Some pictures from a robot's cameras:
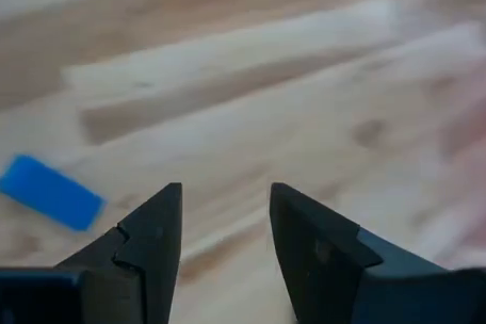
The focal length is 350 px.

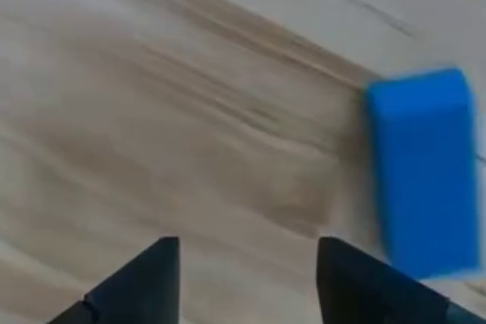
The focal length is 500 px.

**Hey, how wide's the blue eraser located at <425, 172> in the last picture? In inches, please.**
1.0 inches

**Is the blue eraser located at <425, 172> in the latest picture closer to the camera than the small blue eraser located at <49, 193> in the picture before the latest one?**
yes

